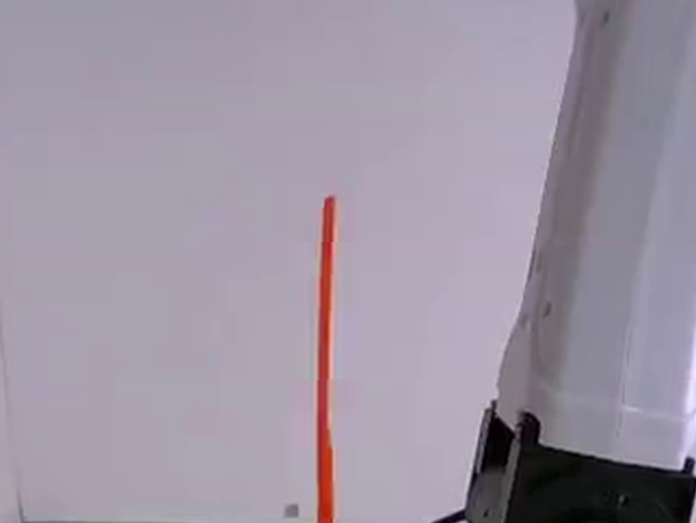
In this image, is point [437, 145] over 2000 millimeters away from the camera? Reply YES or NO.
NO
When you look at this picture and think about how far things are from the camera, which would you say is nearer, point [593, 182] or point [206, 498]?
point [593, 182]
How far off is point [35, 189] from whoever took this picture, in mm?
roughly 808 millimeters
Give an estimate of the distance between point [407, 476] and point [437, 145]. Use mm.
roughly 351 millimeters
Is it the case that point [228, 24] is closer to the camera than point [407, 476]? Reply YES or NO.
YES
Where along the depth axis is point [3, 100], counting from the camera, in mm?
roughly 787 millimeters
